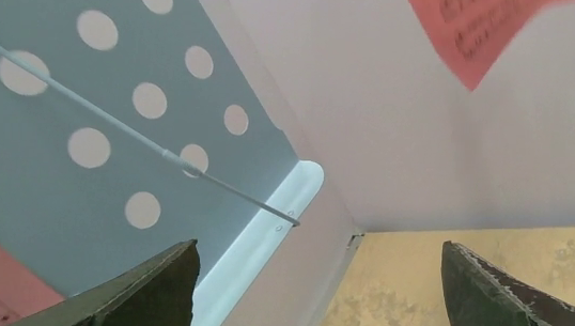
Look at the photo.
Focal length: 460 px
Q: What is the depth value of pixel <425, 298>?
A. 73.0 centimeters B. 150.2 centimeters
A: A
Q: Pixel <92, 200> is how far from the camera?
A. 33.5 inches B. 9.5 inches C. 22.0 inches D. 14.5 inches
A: B
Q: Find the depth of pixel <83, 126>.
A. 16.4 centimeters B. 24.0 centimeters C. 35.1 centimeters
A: B
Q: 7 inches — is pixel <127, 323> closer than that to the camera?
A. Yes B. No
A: A
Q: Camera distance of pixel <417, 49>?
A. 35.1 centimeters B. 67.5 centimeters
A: B
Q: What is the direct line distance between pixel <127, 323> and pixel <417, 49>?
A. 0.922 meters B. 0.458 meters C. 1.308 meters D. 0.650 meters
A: D
